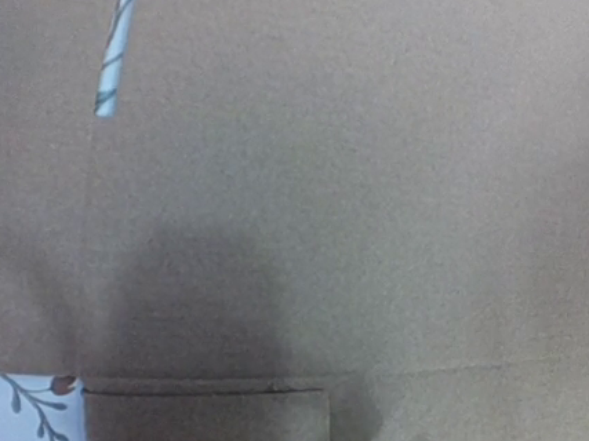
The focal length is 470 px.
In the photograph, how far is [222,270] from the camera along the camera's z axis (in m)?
0.108

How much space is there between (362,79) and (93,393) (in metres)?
0.107

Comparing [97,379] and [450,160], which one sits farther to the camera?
[450,160]

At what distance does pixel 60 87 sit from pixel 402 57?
0.096 meters

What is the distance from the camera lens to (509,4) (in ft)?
0.511

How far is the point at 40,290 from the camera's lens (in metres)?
0.095

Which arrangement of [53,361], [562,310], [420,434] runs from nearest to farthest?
[53,361] < [420,434] < [562,310]

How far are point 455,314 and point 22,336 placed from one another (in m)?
0.111

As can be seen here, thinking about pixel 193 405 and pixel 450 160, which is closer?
pixel 193 405

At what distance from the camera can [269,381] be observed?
10.6cm

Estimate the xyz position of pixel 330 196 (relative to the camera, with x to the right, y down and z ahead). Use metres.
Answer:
(0.009, -0.006, 0.119)

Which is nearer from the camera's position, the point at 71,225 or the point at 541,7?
the point at 71,225

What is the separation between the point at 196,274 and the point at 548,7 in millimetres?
174

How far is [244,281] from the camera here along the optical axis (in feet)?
0.357

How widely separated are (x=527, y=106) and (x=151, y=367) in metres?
0.144

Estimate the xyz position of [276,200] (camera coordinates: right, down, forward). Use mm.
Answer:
(-4, -5, 114)

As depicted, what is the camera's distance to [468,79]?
14.0cm

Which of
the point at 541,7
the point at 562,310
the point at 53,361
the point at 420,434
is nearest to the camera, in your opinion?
the point at 53,361

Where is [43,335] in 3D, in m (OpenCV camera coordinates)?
(-0.056, 0.025, 0.093)

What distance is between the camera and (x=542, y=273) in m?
0.137

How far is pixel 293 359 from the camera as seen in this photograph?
4.29 inches

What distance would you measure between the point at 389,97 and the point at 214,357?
0.085 m

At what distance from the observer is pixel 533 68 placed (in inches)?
6.01
